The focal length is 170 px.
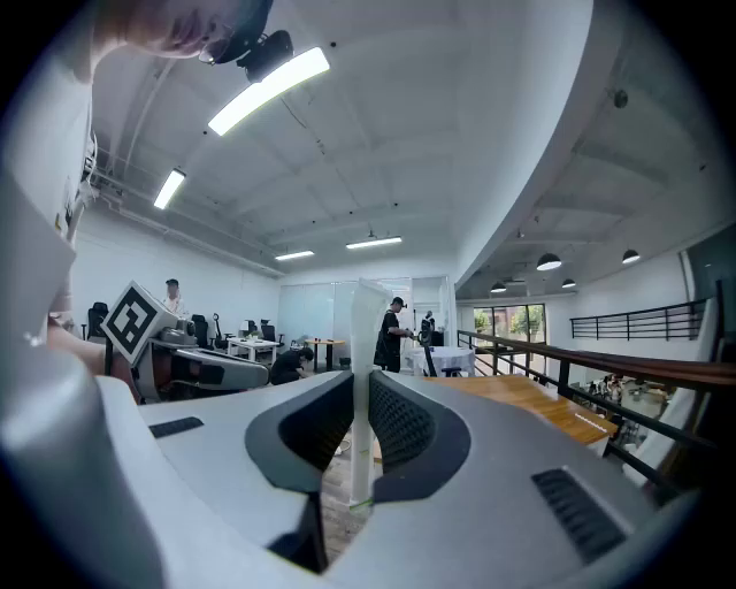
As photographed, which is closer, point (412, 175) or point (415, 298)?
point (412, 175)

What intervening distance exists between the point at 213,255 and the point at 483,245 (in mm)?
5998

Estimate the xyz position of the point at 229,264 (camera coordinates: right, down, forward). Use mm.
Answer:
(-3989, -777, 4225)

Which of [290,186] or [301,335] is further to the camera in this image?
[301,335]

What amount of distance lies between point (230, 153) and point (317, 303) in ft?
14.02

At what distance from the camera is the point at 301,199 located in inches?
135.73

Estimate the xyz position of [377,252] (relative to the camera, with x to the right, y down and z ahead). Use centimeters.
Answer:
(29.8, -109.5, 487.2)

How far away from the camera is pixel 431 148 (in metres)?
2.17

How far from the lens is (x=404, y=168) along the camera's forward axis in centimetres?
262.1

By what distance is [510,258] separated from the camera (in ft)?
16.71

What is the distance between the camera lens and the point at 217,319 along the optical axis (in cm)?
357.5

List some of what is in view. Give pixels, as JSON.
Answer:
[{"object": "white paper-wrapped straw", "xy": [363, 334]}]

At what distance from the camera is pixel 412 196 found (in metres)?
3.27

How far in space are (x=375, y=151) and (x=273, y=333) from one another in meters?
5.67

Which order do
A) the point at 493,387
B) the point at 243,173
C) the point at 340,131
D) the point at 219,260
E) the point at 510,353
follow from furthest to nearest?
1. the point at 510,353
2. the point at 219,260
3. the point at 243,173
4. the point at 340,131
5. the point at 493,387

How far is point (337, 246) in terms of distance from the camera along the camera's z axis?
5.34m

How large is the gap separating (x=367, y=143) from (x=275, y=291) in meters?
5.31

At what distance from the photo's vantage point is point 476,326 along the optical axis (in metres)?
6.33
